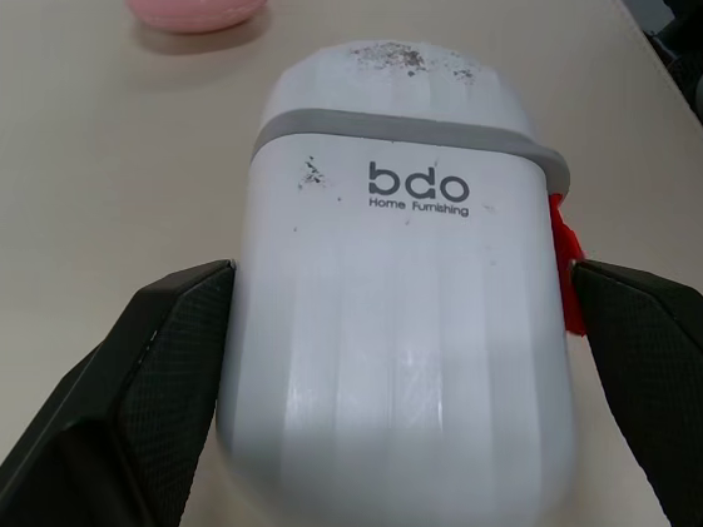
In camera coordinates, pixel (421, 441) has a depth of 7.2 centimeters.
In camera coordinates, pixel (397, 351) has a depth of 7.6 centimeters.
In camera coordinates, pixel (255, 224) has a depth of 9.3 centimeters.
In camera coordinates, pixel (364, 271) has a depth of 8.2 centimeters.
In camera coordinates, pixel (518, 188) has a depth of 9.1 centimeters.
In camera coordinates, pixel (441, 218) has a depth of 8.6 centimeters.
